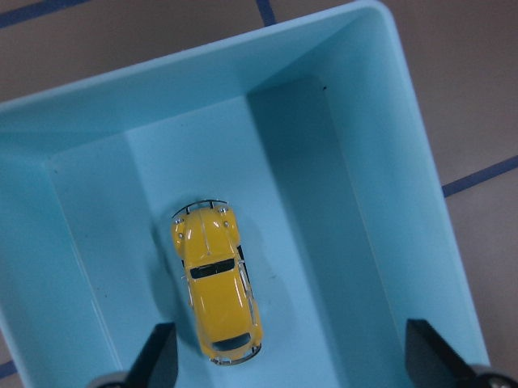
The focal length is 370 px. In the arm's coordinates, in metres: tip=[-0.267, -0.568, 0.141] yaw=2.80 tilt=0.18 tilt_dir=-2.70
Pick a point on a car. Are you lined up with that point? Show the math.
Car: at (204, 228)
Spot straight below the gripper: (255, 274)
Offset right in the image ≈ -0.038 m
Offset up in the image ≈ 0.038 m
Image right, in the arm's axes = (cos(yaw), sin(yaw)) = (cos(2.80), sin(2.80)) = (-0.942, 0.335)
Image up, in the arm's axes = (-sin(yaw), cos(yaw)) = (-0.335, -0.942)
Move = offset right · image right + offset up · image up = -0.038 · (-0.942, 0.335) + 0.038 · (-0.335, -0.942) = (0.023, -0.049) m
Target = tip + move = (-0.267, -0.568) + (0.023, -0.049) = (-0.244, -0.617) m
Length of the move = √(0.023² + (-0.049)²) = 0.054 m
Lined up (within 0.02 m)? 0.054 ≥ 0.02, so no
